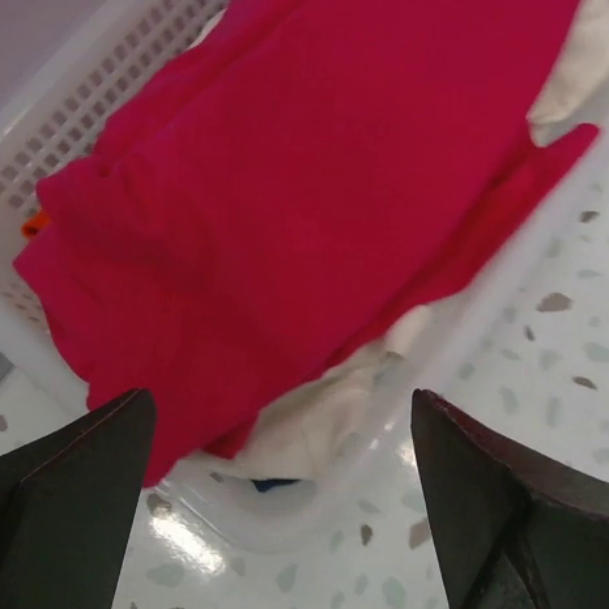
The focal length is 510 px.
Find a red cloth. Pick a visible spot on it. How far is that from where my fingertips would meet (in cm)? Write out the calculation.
Where the fingertips would meet: at (280, 402), depth ≈ 14.8 cm
Red cloth: at (319, 173), depth ≈ 22.2 cm
Ahead = object depth − fingertip depth = 22.2 − 14.8 = 7.4 cm
Right of the fingertips ≈ 1.3 cm
Down from the fingertips ≈ -8.8 cm
Total distance = √(ahead² + right² + down²) = √(7.4² + 1.3² + (-8.8)²) = 11.6 cm
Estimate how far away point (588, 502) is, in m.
0.07
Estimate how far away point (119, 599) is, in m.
0.31
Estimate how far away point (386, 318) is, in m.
0.24
